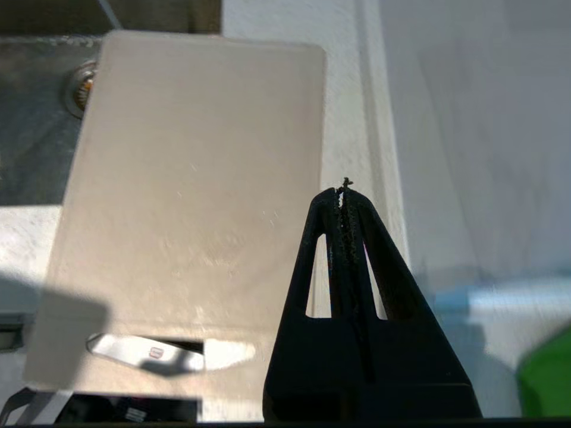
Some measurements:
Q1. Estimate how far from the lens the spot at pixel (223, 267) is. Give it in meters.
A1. 0.369

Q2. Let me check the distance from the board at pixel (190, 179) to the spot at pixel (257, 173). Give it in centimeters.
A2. 6.7

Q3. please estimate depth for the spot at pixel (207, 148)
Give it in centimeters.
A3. 39.9

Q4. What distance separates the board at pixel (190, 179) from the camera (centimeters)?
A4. 39.0

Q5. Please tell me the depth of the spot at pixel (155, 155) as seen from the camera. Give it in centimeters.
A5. 39.7

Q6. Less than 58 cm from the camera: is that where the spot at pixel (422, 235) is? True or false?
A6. true

